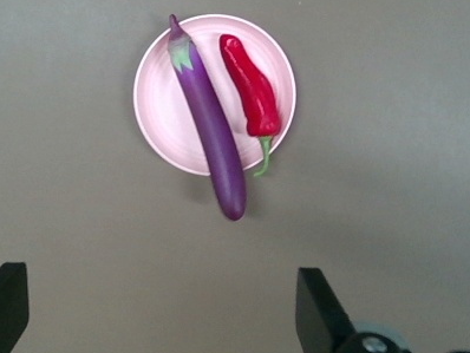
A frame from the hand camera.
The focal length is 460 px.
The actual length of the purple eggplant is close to ten inches.
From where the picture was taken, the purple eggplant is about twenty-one inches away.
